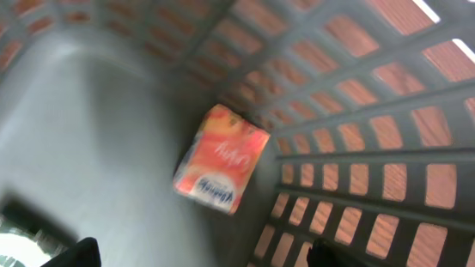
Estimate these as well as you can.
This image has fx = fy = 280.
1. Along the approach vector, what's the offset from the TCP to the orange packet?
Around 4.8 in
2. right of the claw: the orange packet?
Yes
